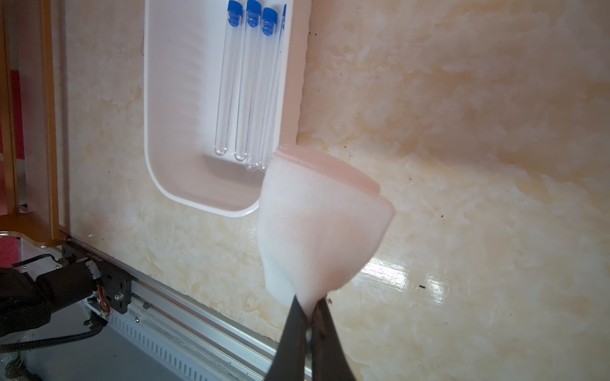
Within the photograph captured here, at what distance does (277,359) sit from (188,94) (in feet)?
0.938

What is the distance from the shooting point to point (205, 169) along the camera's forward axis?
285mm

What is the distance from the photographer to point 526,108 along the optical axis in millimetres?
167

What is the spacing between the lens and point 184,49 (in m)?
0.248

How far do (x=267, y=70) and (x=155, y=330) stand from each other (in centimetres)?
42.5

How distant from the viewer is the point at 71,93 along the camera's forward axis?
1.264 feet

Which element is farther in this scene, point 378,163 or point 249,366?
point 249,366

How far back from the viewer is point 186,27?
0.806 ft

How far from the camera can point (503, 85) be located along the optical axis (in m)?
0.171

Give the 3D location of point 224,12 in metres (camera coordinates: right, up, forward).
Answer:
(-0.097, 0.188, 0.251)

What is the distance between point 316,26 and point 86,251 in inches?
21.70

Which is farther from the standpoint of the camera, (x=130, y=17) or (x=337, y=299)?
(x=130, y=17)

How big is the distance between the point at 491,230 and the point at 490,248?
1.5cm

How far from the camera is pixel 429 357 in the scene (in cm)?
21.1

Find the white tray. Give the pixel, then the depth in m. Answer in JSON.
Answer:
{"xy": [185, 99], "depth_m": 0.260}

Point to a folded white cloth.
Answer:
(316, 231)

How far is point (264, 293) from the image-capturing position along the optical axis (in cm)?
27.4

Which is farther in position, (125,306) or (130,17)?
(125,306)

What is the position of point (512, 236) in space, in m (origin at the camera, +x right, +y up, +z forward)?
(0.173, -0.041, 0.178)
